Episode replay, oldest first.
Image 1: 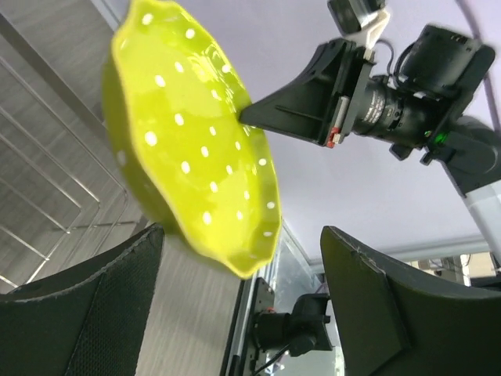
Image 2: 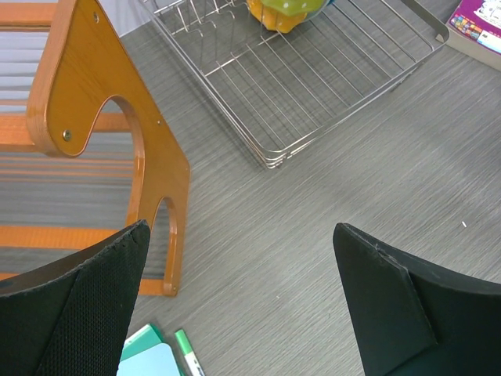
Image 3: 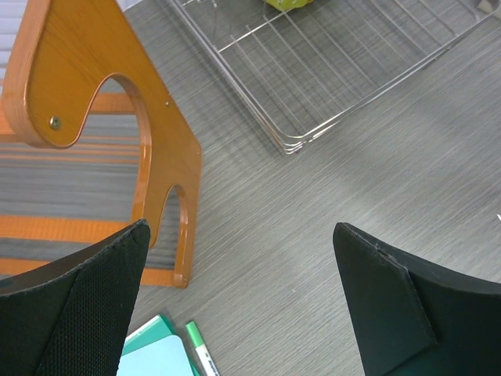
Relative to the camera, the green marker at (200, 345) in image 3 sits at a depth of 14.7 inches.
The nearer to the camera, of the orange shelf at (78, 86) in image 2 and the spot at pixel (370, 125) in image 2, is the orange shelf at (78, 86) in image 2.
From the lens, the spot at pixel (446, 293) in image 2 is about 2.7 inches away.
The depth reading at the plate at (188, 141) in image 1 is 7.9 inches.
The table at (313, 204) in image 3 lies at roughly 16.3 inches from the camera.
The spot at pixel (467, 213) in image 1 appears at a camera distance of 27.0 inches.
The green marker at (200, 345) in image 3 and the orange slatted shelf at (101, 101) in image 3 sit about 11.7 inches from each other.
